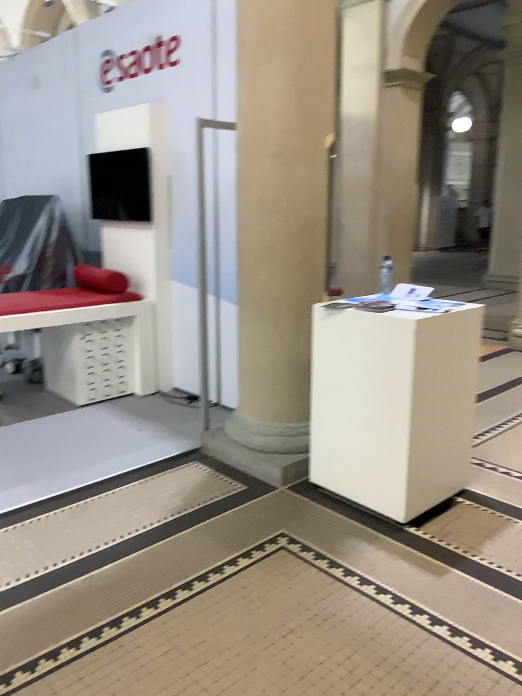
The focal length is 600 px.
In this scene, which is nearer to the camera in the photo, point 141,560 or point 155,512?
point 141,560

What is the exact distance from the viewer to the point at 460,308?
9.35 ft

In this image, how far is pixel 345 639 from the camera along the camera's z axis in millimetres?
2090

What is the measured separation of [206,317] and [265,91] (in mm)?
1843

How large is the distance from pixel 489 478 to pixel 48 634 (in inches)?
93.4

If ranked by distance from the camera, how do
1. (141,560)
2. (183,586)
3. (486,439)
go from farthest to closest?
1. (486,439)
2. (141,560)
3. (183,586)

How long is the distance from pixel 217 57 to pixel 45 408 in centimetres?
275

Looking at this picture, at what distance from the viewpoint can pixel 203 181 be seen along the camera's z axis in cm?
427

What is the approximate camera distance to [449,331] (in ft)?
9.22

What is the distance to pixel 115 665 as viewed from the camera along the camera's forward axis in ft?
6.46

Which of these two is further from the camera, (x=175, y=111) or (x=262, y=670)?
(x=175, y=111)

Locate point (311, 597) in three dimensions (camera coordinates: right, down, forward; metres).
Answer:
(0.19, 0.96, 2.31)

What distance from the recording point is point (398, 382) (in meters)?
2.72

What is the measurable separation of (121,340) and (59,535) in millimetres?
2125

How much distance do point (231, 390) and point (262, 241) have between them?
1.42m

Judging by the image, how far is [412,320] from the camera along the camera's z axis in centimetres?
265

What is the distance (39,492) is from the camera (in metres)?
3.12

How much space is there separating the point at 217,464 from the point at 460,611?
1671 mm

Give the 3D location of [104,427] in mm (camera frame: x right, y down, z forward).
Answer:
(-1052, 536, 4043)

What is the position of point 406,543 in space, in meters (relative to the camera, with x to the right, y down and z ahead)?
(0.64, 0.86, 2.66)

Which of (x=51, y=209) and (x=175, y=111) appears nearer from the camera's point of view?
(x=175, y=111)

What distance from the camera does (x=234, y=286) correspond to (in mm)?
3834

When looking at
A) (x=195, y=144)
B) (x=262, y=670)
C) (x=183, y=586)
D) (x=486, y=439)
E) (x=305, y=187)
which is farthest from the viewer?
(x=195, y=144)
